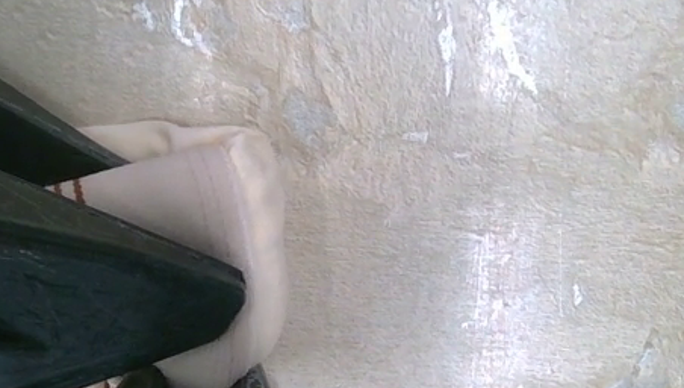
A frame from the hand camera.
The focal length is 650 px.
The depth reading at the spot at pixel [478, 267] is 6.1 inches.
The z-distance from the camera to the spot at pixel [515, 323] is 6.2 inches.
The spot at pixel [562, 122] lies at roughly 5.9 inches from the camera.
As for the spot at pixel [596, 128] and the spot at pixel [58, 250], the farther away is the spot at pixel [596, 128].
